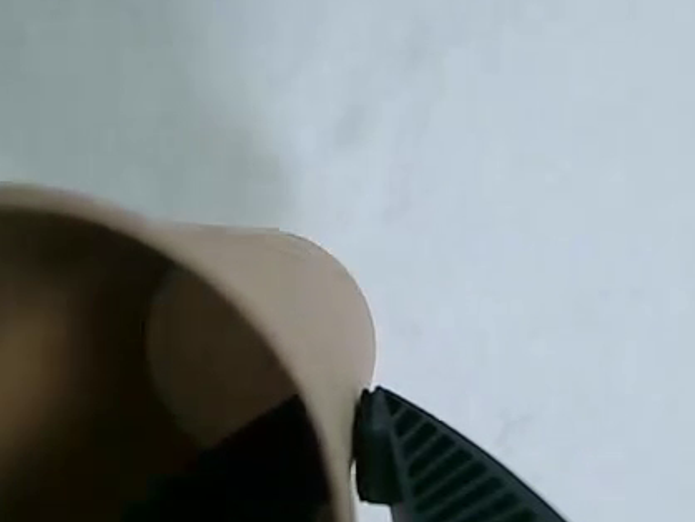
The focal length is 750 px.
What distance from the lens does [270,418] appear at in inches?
4.88

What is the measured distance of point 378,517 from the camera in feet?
0.745

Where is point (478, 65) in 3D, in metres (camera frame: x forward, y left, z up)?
(0.192, -0.033, 0.049)

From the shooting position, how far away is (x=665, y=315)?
8.28 inches

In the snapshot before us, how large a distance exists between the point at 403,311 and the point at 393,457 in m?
0.098

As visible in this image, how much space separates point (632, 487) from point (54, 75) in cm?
20.1

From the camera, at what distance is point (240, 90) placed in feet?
0.635

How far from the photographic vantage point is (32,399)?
15.2cm

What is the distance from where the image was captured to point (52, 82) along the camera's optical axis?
0.635ft

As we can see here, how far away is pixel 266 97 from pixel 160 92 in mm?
26

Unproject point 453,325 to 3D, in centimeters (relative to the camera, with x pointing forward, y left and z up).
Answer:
(21.1, -3.0, -1.8)

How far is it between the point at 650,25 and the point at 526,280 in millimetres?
72

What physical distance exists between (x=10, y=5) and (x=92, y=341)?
3.31 inches

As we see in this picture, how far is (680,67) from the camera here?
0.192 m

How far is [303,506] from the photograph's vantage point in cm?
10.7

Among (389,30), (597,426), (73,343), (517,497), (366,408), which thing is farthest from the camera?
(597,426)

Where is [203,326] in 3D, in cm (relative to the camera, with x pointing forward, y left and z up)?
(18.9, 3.6, -1.6)

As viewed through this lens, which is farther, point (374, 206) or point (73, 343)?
point (374, 206)

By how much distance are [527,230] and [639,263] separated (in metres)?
0.034

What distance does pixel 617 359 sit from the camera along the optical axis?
0.214m

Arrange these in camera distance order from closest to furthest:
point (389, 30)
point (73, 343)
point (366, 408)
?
point (366, 408) → point (73, 343) → point (389, 30)

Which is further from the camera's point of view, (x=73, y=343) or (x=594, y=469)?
(x=594, y=469)

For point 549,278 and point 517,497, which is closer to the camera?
point 517,497
